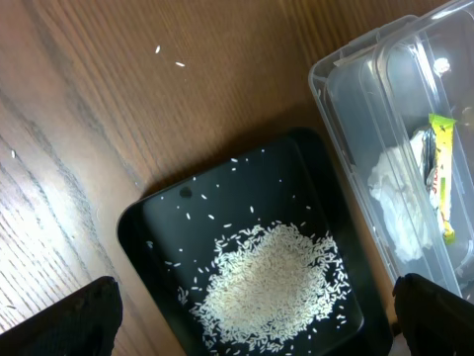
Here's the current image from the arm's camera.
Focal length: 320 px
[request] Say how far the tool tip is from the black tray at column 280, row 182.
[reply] 22.9 centimetres.
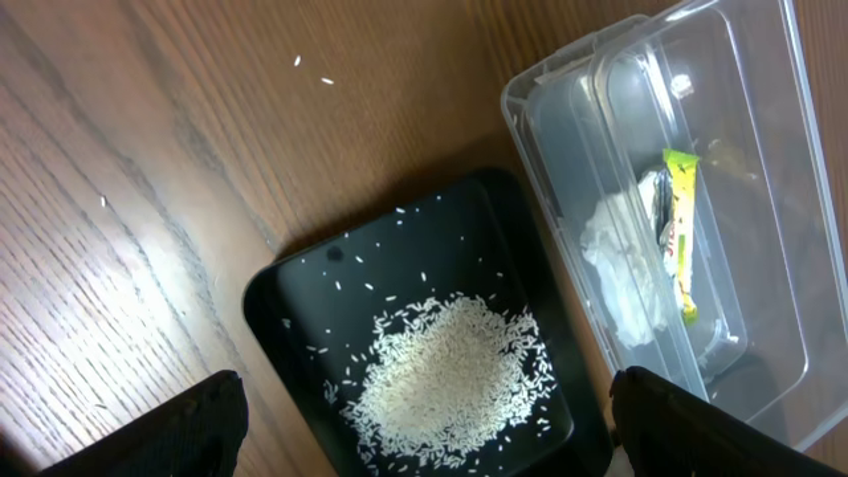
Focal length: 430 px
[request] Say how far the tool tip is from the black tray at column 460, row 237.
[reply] 22.7 centimetres.
